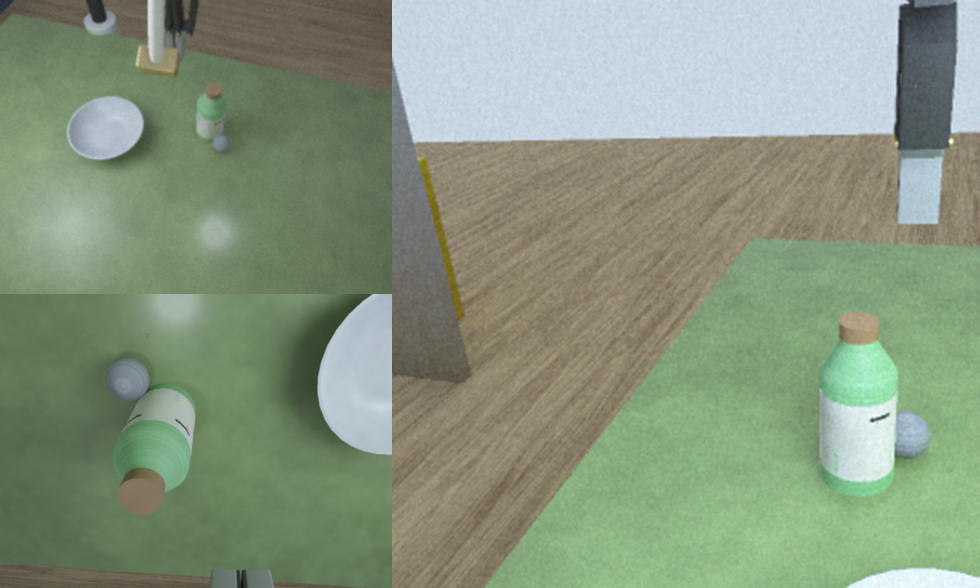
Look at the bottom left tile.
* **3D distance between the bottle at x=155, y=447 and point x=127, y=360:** 10.3 centimetres
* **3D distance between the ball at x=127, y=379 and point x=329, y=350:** 17.5 centimetres
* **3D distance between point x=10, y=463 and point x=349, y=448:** 37.6 centimetres
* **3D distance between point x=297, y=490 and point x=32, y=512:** 31.9 centimetres
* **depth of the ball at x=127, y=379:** 30.6 centimetres
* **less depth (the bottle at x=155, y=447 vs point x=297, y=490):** The bottle at x=155, y=447
